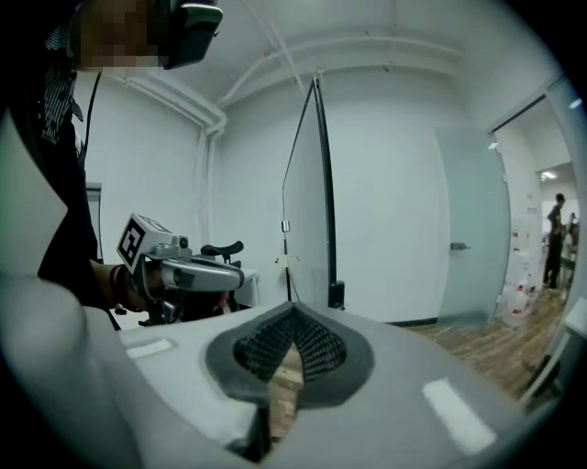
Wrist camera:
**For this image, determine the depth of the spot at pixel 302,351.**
~8.5 centimetres.

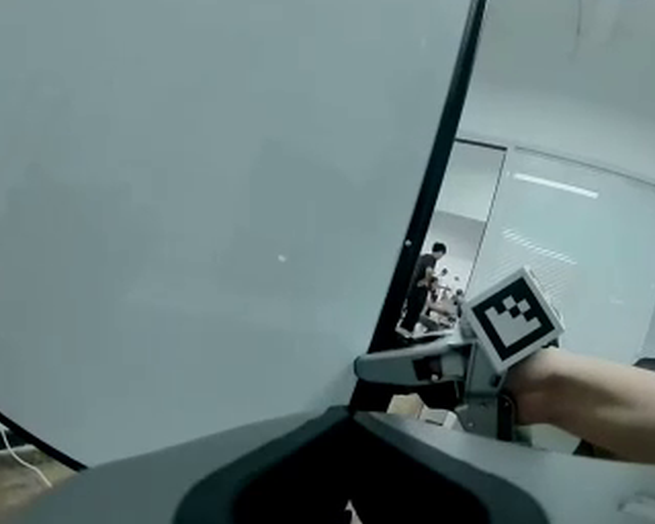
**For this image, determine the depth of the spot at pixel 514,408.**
~21.0 centimetres.

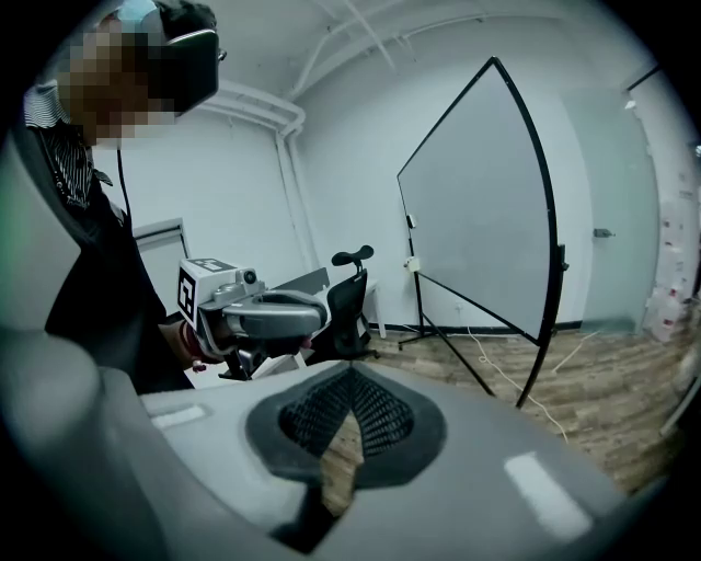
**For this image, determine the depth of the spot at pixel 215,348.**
~12.8 centimetres.

